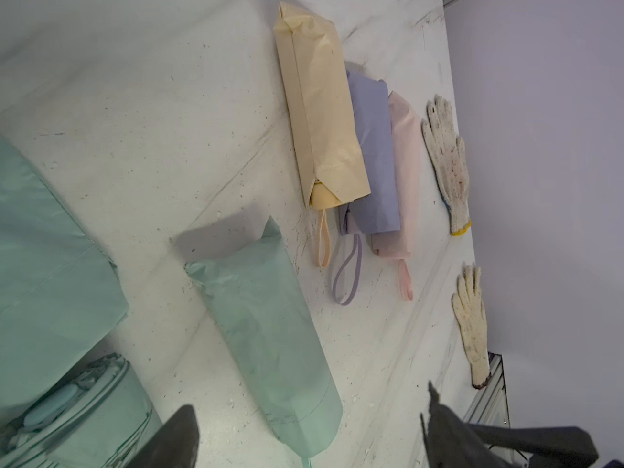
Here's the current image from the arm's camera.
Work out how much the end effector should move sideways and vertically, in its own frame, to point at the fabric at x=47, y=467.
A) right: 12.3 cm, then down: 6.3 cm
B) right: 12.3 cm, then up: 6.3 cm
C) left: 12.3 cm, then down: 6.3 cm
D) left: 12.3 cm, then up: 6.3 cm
C

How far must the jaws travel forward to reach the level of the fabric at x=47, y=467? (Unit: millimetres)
25 mm

